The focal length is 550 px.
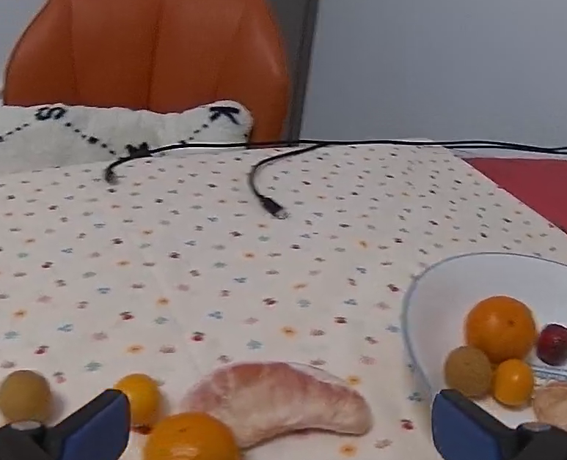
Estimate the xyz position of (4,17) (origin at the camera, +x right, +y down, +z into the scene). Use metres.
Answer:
(-0.816, -0.639, 1.377)

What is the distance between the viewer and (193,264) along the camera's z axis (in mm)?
365

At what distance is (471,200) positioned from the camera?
529 mm

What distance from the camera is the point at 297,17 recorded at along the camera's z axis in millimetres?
1781

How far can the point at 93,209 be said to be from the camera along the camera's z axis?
1.385 ft

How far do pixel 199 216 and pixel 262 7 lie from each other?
1.845 feet

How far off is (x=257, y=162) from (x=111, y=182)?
5.88 inches

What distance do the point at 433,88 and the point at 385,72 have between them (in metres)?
0.208

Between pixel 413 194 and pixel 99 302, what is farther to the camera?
pixel 413 194

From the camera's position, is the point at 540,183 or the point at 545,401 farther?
the point at 540,183

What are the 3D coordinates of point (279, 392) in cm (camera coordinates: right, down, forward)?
(-0.2, 7.6, 24.8)

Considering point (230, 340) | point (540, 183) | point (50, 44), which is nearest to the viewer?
point (230, 340)

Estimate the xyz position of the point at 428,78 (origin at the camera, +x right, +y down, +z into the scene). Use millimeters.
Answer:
(373, -397, 1345)

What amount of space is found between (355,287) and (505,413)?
13.7cm

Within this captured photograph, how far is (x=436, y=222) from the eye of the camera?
0.472 m

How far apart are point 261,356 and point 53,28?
0.761m

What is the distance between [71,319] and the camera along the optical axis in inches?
11.81

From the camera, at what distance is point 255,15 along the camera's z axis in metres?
0.852

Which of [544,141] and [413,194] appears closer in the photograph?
[413,194]

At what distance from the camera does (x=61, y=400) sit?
24.4 cm

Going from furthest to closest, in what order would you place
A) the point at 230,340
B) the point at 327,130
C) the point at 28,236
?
the point at 327,130 > the point at 28,236 > the point at 230,340

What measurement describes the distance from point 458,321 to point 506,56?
0.986 metres

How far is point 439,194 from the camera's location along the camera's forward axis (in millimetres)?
533
